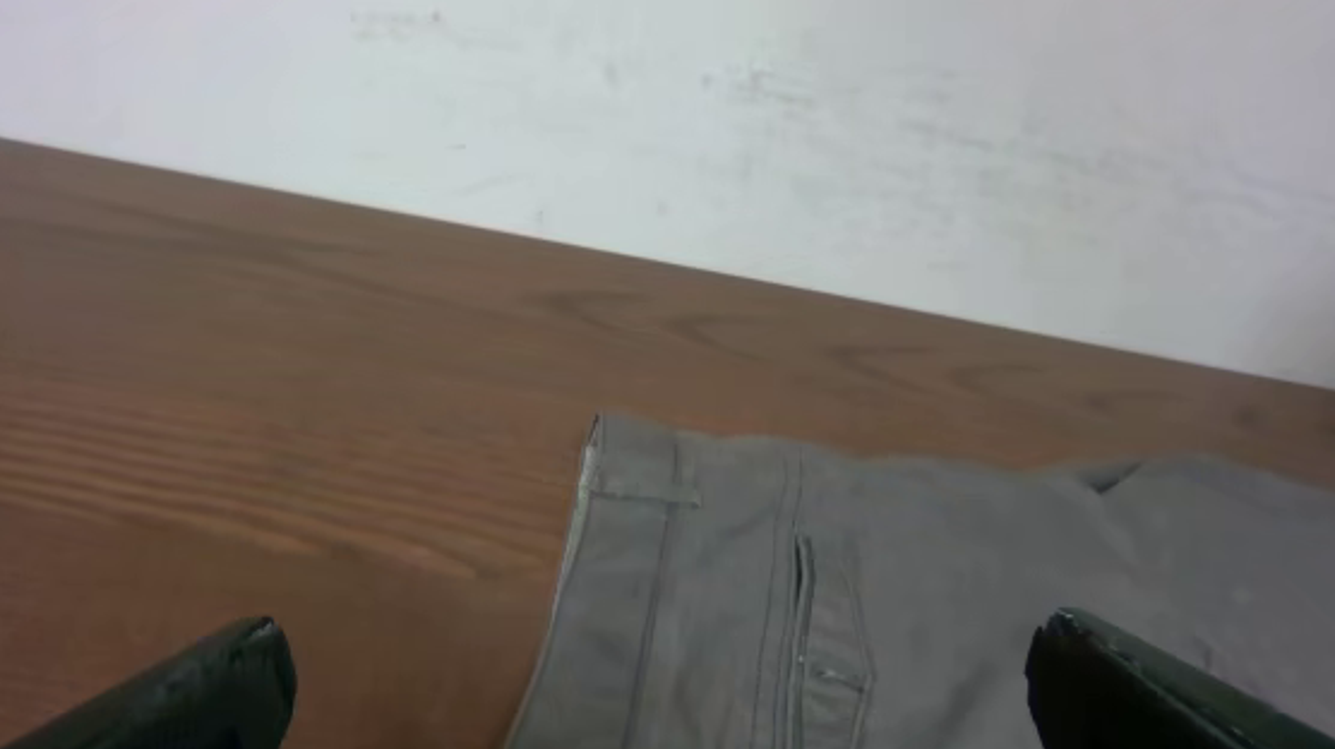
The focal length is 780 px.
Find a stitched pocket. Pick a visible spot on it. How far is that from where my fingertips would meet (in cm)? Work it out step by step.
Where the fingertips would meet: at (656, 654), depth: about 9.5 cm
Stitched pocket: at (831, 661), depth: about 31.6 cm
Forward = object depth - fingertip depth = 31.6 - 9.5 = 22.1 cm
Right of the fingertips: about 6.9 cm
Down from the fingertips: about 8.1 cm
Total distance = sqrt(forward^2 + right^2 + down^2) = sqrt(22.1^2 + 6.9^2 + 8.1^2) = 24.5 cm
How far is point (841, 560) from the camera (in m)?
0.368
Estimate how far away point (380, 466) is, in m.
0.358
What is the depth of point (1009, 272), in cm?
62.1
